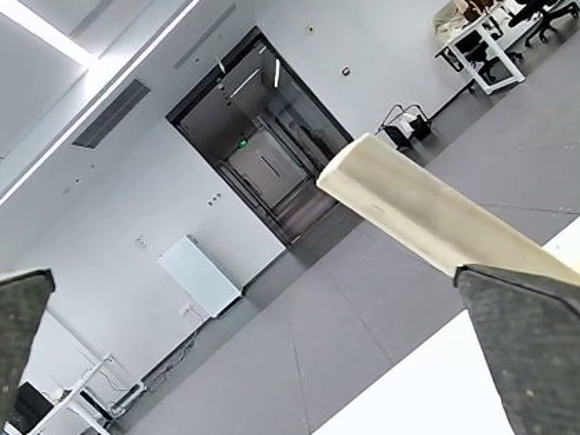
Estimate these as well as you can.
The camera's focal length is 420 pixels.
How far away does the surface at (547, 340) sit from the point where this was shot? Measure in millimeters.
Somewhere near 64 mm.
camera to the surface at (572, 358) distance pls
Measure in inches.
2.3 in from the camera.
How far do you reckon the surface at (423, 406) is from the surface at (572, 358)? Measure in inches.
Estimated: 15.8 in.
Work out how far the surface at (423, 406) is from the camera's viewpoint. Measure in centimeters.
About 40.8 cm.
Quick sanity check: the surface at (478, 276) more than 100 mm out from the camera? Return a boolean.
False
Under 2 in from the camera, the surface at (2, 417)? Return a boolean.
False
